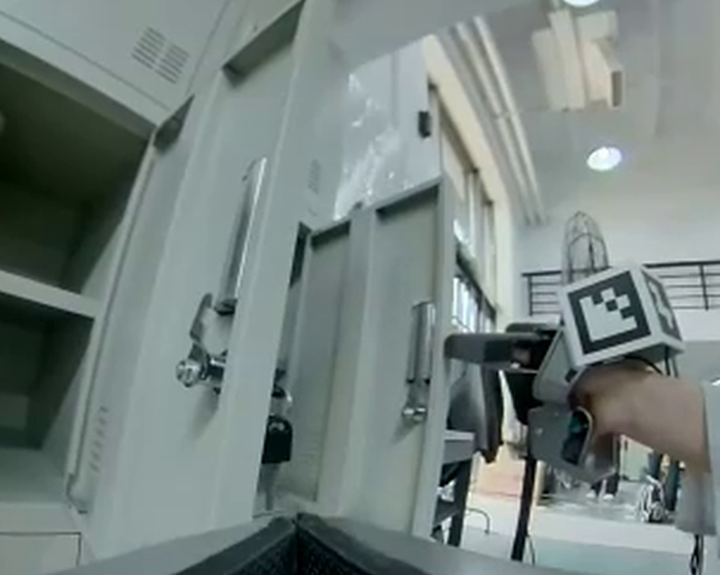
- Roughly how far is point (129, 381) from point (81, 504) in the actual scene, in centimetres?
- Around 17.3 cm.
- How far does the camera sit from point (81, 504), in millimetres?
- That's 225 mm.
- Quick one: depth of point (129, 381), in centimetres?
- Somewhere near 19.3 cm.
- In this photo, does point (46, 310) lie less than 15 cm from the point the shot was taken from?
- No
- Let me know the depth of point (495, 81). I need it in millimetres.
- 4193 mm or so.
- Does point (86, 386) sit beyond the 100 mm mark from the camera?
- Yes
